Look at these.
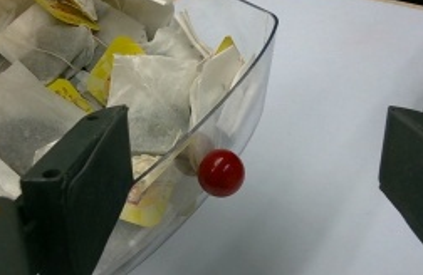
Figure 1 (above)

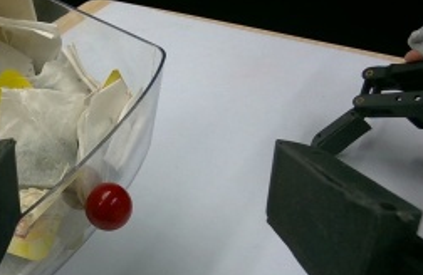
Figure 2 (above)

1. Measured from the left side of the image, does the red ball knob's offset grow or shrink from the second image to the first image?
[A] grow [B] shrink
A
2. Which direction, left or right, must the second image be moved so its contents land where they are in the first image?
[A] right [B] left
A
